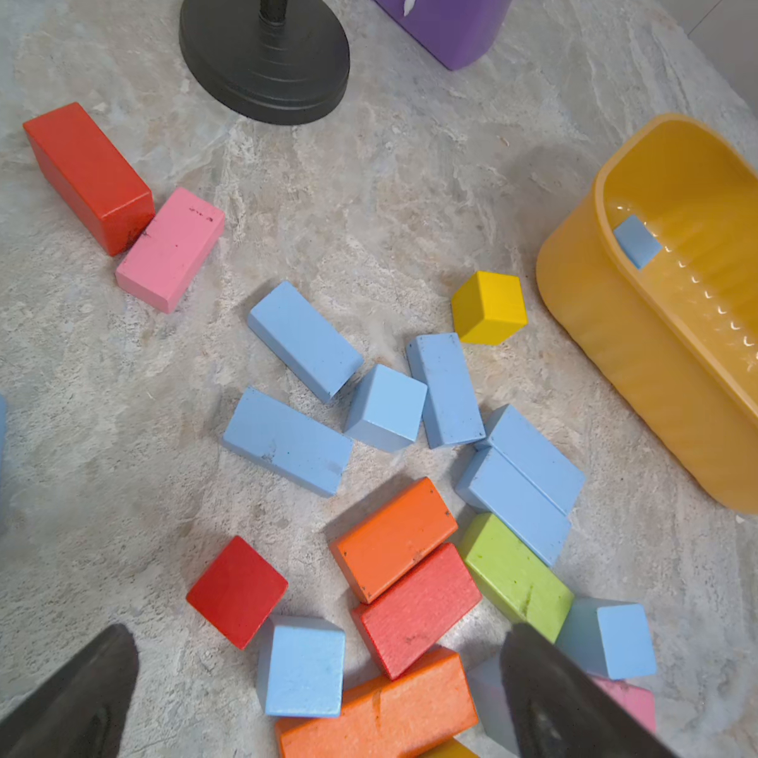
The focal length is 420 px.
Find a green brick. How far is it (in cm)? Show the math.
Pixel: (513, 577)
Edges: (492, 602), (536, 557)
Apparent size = sqrt((536 - 492)^2 + (602 - 557)^2) = 63 px
Real size: about 3.1 cm
Distance from the camera = focal length * real size / apparent size = 420 * 3.1 / 63 = 20.7 cm
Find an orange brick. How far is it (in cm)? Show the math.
Pixel: (379, 551)
Edges: (345, 576), (445, 505)
Apparent size = sqrt((445 - 345)^2 + (576 - 505)^2) = 123 px
Real size: about 5.9 cm
Distance from the camera = focal length * real size / apparent size = 420 * 5.9 / 123 = 20.1 cm
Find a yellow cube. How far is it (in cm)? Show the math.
Pixel: (488, 301)
Edges: (484, 272), (493, 344)
Apparent size = sqrt((493 - 484)^2 + (344 - 272)^2) = 73 px
Real size: about 4.1 cm
Distance from the camera = focal length * real size / apparent size = 420 * 4.1 / 73 = 23.6 cm
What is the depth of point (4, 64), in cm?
23.0
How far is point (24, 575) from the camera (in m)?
0.171
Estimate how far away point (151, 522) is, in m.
0.188
